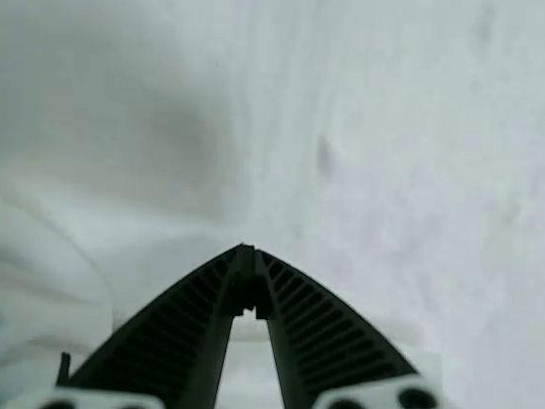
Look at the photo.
Input: Which is the more distant of pixel (113, 222) and pixel (367, 361)?
Output: Pixel (113, 222), it's more distant.
Input: Between pixel (216, 28) and pixel (303, 190), what's closest to the camera?
Output: Pixel (216, 28).
Input: Roughly how far is pixel (113, 222) from pixel (363, 118) in the actual scene in inches?
Output: Roughly 3.1 inches.
Input: In this picture, how far from the camera is pixel (3, 284) in inches?
Output: About 4.6 inches.
